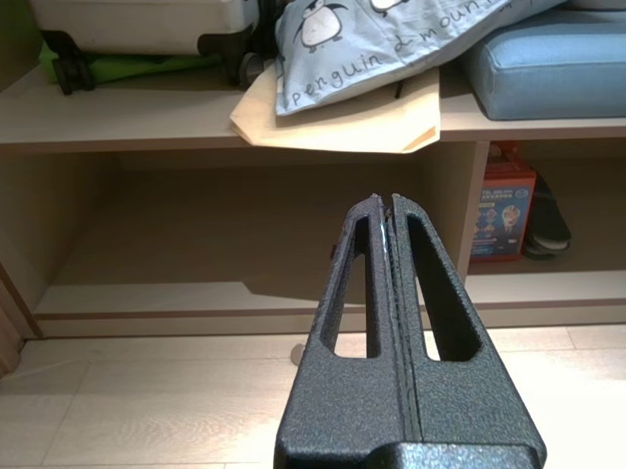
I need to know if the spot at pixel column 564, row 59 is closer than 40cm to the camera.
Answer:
No.
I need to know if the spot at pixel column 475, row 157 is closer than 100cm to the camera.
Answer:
Yes.
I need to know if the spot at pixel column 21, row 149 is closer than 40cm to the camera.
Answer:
No.
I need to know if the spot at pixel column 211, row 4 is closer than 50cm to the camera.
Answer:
No.
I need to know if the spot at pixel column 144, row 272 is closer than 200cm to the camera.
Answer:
Yes.
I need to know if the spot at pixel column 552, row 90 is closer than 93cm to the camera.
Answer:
Yes.
